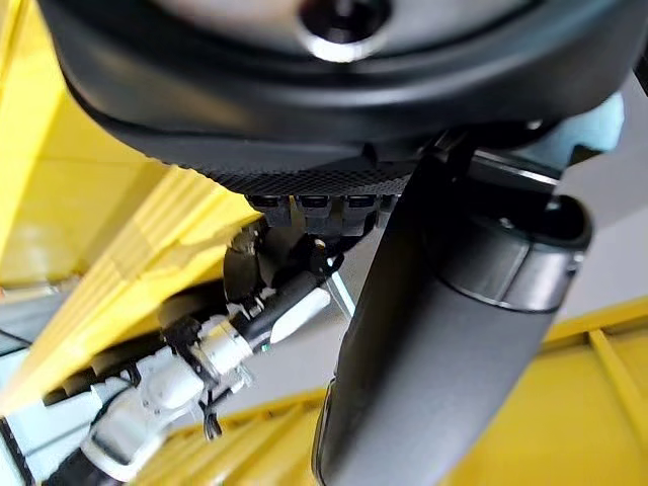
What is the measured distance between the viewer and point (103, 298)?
398 mm

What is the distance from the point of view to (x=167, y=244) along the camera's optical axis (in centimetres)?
32.0

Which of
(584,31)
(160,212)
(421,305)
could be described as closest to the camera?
(584,31)

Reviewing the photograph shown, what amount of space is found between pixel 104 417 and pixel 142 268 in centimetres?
19.3

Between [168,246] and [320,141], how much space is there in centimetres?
32.5

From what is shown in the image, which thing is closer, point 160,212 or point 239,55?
point 239,55

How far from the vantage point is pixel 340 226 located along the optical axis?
0.148m

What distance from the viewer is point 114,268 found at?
0.375 m

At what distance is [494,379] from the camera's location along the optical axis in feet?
0.199

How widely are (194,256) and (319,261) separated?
16.8 centimetres

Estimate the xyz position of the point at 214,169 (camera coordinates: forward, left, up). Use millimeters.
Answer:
(67, 28, 19)

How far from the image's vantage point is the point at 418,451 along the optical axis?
73mm

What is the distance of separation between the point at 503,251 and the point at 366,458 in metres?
0.065

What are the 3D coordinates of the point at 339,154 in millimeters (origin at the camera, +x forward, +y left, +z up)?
(57, 0, 19)

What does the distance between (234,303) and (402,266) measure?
332mm

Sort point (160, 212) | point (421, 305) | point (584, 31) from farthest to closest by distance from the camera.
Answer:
point (160, 212) > point (421, 305) > point (584, 31)

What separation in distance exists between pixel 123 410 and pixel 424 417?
436 mm

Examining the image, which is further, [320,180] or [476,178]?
[320,180]

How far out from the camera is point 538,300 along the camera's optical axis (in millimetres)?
52

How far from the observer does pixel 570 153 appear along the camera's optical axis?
4.9cm

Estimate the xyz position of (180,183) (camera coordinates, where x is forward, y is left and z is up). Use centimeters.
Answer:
(28.6, 14.8, 6.7)

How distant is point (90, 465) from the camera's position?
0.344m

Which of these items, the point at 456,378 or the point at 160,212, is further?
the point at 160,212
